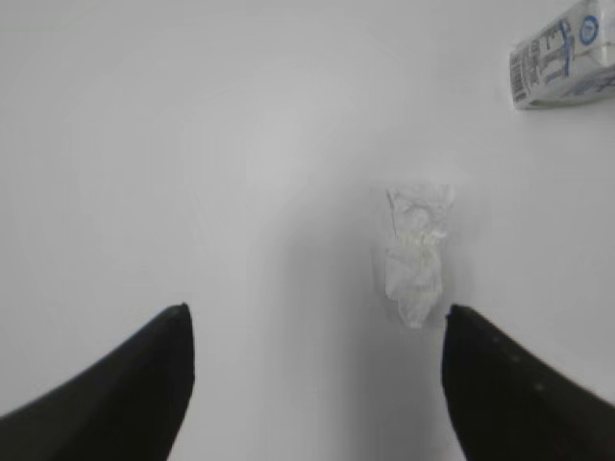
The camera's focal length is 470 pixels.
what is distance of the surface at column 397, row 157 to the camera
Tell me briefly.
Answer: Roughly 13.5 in.
Along the viewing direction, how far away is the surface at column 430, row 439? Tell me briefly.
Answer: 13.7 in.
depth of the surface at column 362, row 421
Answer in a sentence.
Answer: Its depth is about 13.9 in.
Tell me how far into the scene the surface at column 476, row 187 sits, measured from the camera. Tell me briefly.
Answer: 13.3 in.
